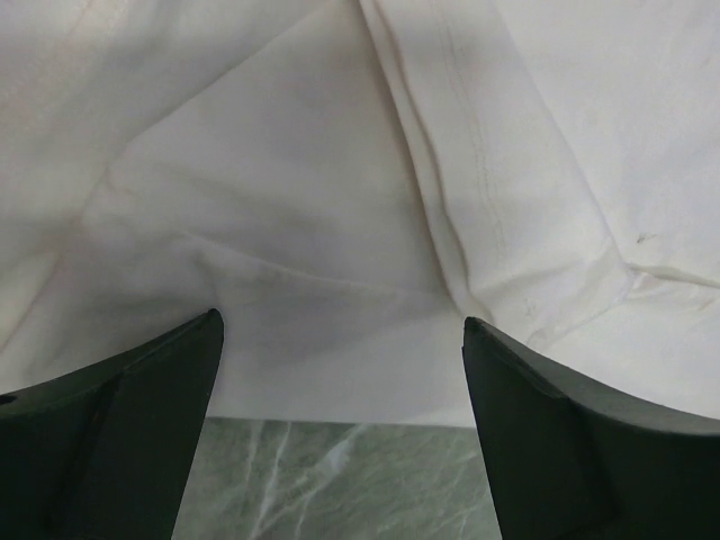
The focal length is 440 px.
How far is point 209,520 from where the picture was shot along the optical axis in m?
0.184

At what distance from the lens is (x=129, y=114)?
126 mm

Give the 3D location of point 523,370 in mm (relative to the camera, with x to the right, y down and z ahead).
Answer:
(36, 21, 96)

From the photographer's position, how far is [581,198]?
187mm

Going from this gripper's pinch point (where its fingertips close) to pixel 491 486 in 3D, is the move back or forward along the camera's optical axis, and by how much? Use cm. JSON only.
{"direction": "back", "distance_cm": 3.1}

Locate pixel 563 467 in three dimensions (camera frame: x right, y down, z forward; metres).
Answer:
(0.036, 0.034, 0.076)

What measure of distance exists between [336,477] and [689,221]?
0.225 meters

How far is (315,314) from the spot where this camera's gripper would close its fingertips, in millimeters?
23

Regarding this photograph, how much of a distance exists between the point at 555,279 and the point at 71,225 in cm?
18.4

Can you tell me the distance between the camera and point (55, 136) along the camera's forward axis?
121mm

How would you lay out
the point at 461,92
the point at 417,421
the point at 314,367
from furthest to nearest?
the point at 417,421, the point at 314,367, the point at 461,92

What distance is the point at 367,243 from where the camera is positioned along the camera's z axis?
0.167m

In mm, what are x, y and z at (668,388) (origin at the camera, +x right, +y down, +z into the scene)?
(201, 75, 281)

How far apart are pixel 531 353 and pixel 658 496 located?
0.052 metres

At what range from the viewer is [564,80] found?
0.175m

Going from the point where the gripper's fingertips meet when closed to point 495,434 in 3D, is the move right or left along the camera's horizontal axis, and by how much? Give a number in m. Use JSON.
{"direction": "right", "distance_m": 0.041}

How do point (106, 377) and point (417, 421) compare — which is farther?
point (417, 421)

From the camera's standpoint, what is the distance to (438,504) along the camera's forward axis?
235 millimetres

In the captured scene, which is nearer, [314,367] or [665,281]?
[314,367]

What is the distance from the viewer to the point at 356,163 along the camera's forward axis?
0.510 feet

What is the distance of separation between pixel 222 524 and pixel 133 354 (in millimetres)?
122

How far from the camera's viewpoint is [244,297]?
157 millimetres

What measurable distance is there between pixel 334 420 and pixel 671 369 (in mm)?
224

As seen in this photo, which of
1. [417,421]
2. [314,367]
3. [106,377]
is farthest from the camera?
[417,421]

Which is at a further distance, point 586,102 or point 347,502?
point 347,502

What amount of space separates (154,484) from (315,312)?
8.2cm

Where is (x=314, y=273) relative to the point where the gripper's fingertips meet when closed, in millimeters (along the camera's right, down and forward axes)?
(-10, -17, 14)
